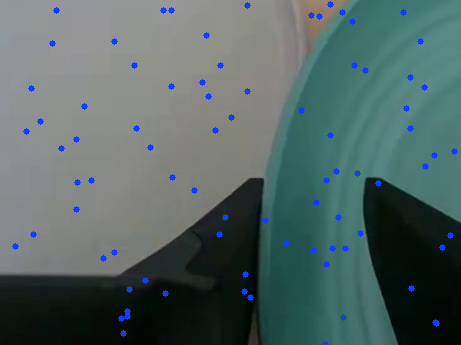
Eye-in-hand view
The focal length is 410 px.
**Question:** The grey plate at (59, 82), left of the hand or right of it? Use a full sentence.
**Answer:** The grey plate at (59, 82) is positioned to the gripper's left.

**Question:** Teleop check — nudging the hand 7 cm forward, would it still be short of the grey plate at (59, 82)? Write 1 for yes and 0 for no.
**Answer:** 0

